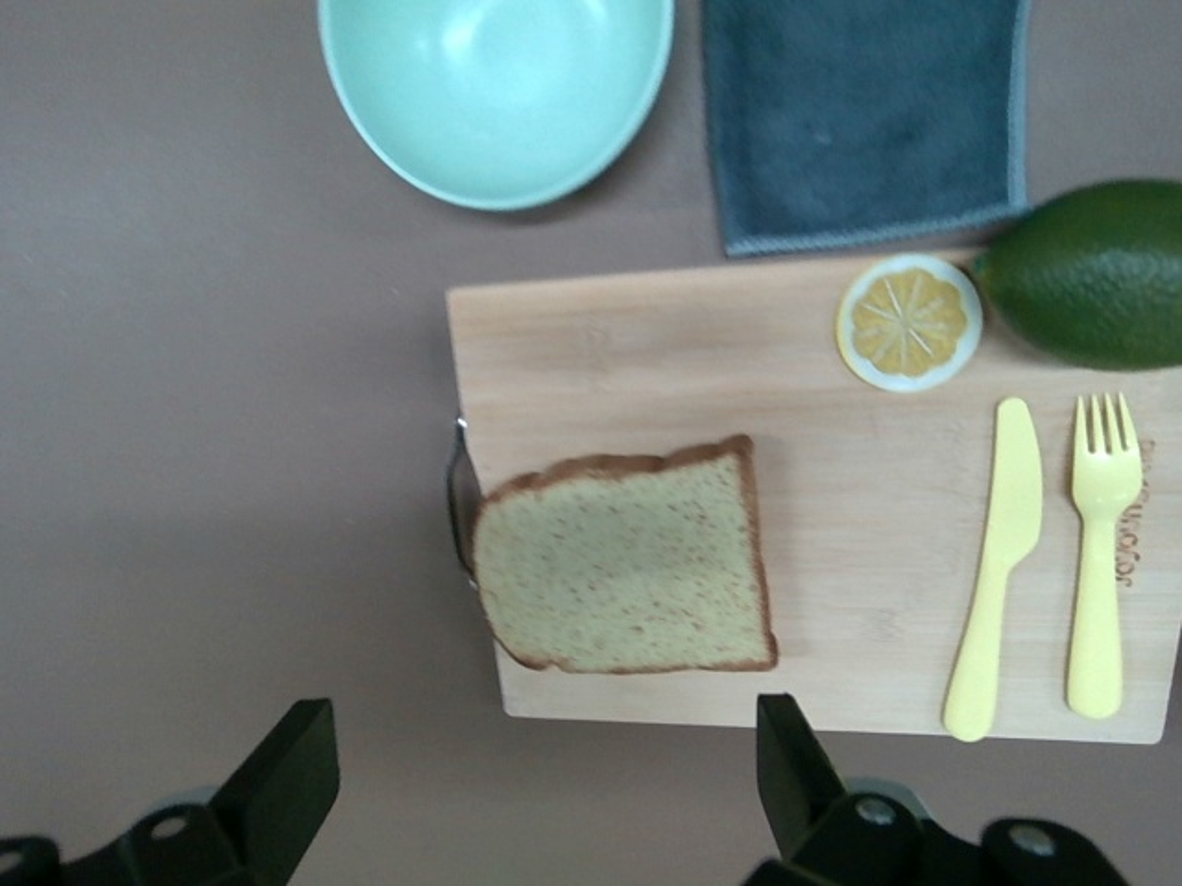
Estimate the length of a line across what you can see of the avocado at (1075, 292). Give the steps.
Actual size ≈ 6.1 cm
Opposite edges: (1075, 189), (1075, 364)
Apparent size = 364 - 189 = 175 px
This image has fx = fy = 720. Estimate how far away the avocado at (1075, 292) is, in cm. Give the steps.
Distance from the camera = focal length × actual size / apparent size = 720 × 6.1 / 175 = 25.1 cm
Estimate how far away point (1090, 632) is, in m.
0.326
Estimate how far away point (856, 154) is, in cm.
29.5
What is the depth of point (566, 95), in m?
0.296
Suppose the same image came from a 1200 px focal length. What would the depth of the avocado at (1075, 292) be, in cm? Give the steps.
Distance from the camera = focal length × actual size / apparent size = 1200 × 6.1 / 175 = 41.8 cm
